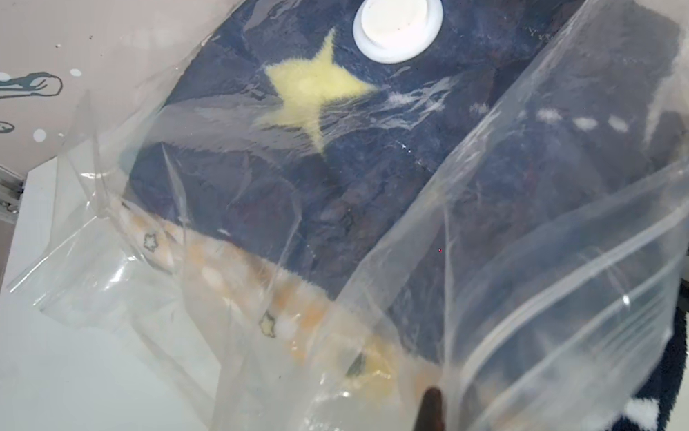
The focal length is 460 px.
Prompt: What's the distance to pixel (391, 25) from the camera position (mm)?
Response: 252 mm

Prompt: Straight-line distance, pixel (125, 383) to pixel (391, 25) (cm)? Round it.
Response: 35 cm

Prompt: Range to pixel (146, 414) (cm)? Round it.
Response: 42 cm

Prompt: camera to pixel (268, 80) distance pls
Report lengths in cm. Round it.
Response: 29 cm

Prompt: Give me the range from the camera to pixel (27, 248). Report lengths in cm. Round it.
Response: 59 cm

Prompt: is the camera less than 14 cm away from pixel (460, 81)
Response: No

